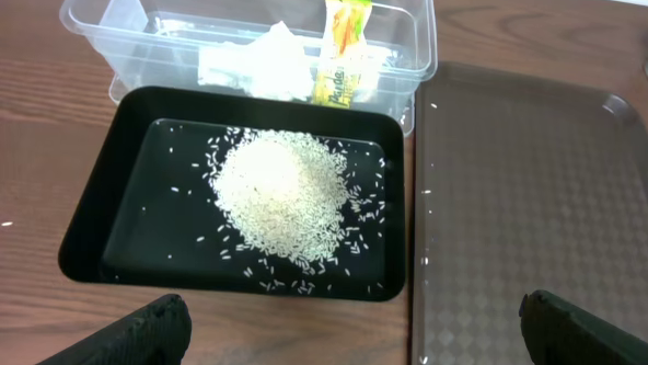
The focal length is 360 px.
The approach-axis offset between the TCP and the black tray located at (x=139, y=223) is 20.4 centimeters.
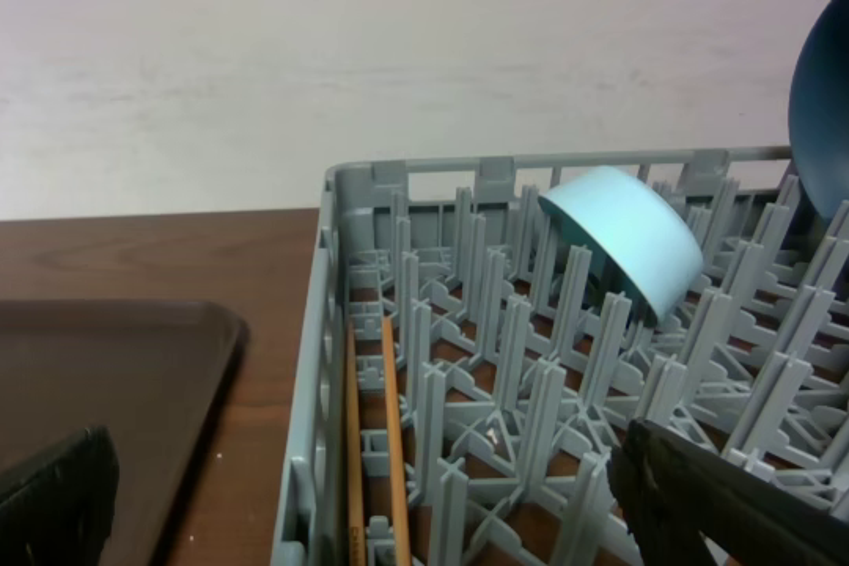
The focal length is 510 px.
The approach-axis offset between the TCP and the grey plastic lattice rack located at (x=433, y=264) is 35.2 centimeters.
